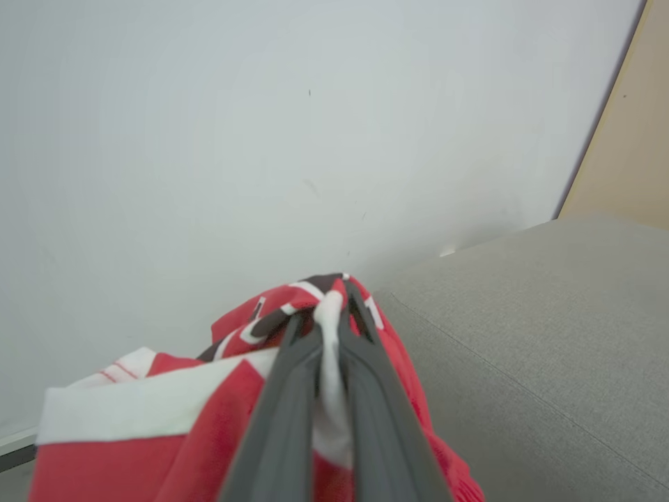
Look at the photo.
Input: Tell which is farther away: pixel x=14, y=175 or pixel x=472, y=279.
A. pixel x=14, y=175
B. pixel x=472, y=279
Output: B
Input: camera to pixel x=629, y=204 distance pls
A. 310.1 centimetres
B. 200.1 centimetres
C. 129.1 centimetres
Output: C
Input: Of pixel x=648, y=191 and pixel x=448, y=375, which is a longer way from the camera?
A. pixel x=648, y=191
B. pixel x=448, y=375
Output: A
